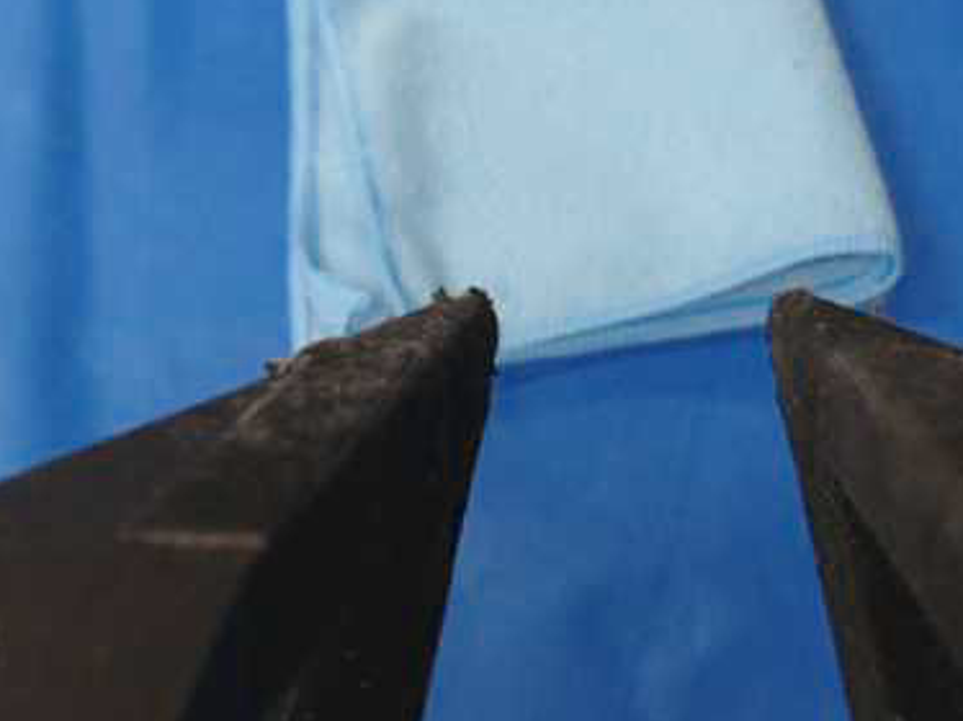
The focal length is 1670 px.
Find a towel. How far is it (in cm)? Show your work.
Location: (572, 99)
Edge pixels: (291, 159), (848, 83)
Size in pixels = √((848 − 291)² + (159 − 83)²) = 562 px
Actual size ≈ 14.8 cm
Distance = focal length × actual size / size in pixels = 1670 × 14.8 / 562 = 44.0 cm
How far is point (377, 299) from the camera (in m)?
0.409
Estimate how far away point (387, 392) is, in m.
0.121
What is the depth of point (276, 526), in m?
0.095
